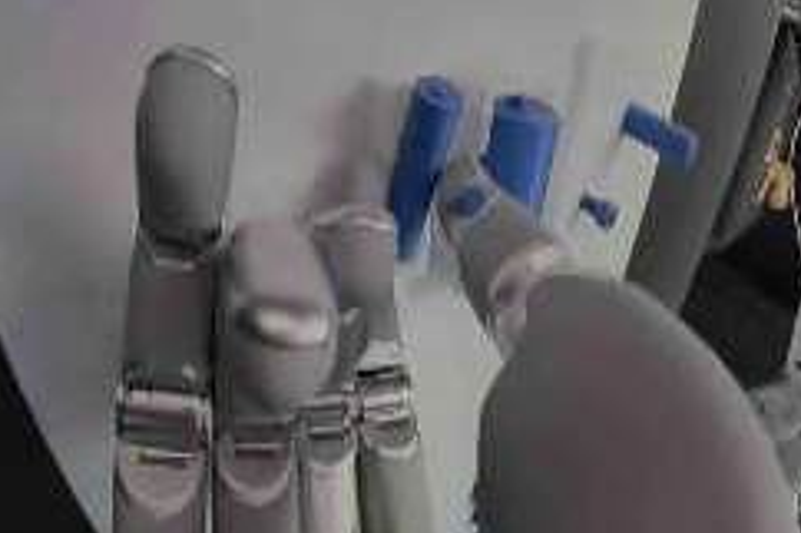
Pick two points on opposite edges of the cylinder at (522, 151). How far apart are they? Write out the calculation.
True size ≈ 2.3 cm
Endpoints: (488, 143), (552, 159)
Size in the image = √((552 − 488)² + (159 − 143)²) = 66 px
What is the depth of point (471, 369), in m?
0.23
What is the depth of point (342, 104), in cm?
12.3
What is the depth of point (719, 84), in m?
0.38
